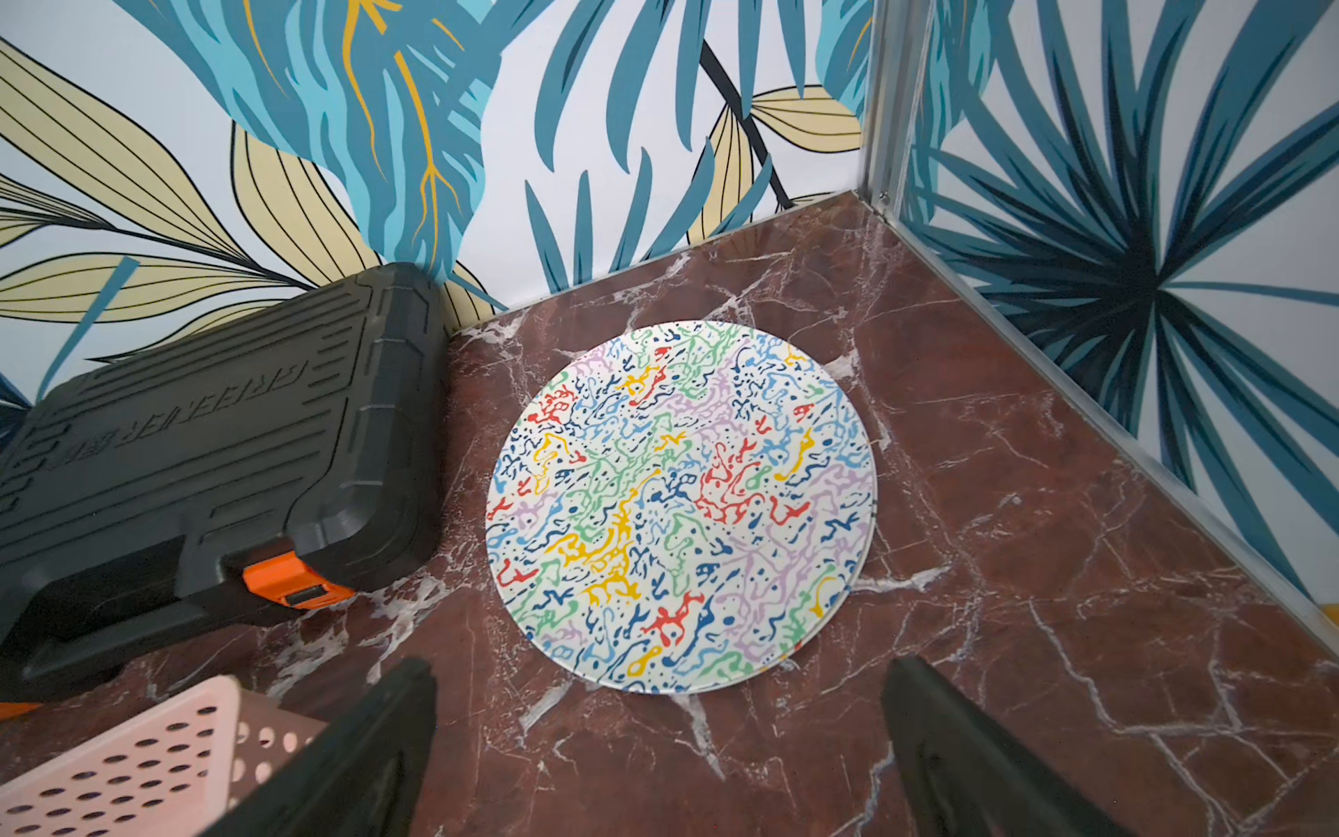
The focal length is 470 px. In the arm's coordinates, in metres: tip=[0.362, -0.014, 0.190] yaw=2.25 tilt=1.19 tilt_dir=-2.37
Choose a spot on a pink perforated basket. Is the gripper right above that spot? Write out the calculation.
Pink perforated basket: at (164, 771)
Going straight down, the gripper lands at: (739, 780)
Error right in the picture ≈ -0.281 m
Error up in the picture ≈ 0.001 m
Picture right, in the arm's axes = (cos(yaw), sin(yaw)) = (cos(2.25), sin(2.25)) = (-0.628, 0.778)
Picture up, in the arm's axes = (-sin(yaw), cos(yaw)) = (-0.778, -0.628)
Move = error right × picture right + error up × picture up = -0.281 × (-0.628, 0.778) + 0.001 × (-0.778, -0.628) = (0.176, -0.219) m
Target = tip + move = (0.362, -0.014) + (0.176, -0.219) = (0.538, -0.233) m
Distance to move = √(0.176² + (-0.219)²) = 0.281 m
Lined up (within 0.02 m)? 0.281 ≥ 0.02, so no
